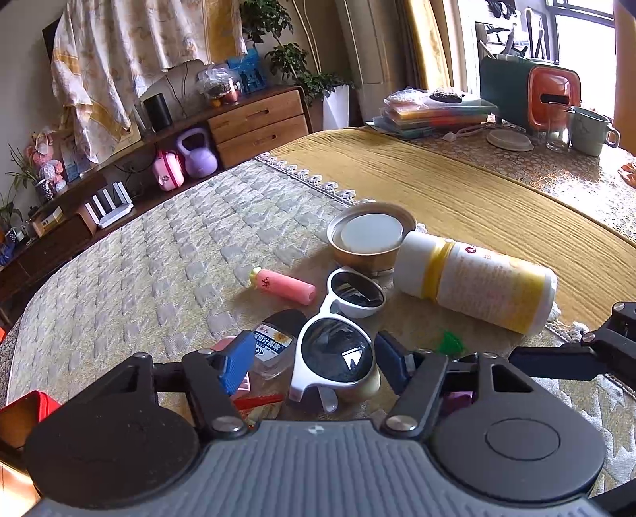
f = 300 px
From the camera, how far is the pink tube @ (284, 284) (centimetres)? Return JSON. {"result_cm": 22.4}
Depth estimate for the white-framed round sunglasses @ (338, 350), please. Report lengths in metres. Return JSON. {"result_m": 0.145}
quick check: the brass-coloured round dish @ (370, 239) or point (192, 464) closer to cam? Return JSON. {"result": "point (192, 464)"}
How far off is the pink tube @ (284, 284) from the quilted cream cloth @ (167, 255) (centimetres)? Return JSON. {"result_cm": 18.6}
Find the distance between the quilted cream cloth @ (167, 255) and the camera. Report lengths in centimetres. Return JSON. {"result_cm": 32.6}
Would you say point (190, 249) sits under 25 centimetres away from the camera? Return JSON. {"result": false}
